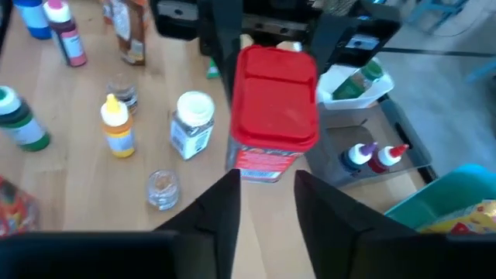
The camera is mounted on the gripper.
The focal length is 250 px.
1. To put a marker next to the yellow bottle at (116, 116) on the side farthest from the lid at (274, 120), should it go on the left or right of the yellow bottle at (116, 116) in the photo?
left
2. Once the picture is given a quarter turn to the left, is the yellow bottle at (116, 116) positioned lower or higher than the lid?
lower
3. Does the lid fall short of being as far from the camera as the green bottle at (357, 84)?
yes
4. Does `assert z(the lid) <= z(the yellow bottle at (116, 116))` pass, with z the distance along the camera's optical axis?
yes
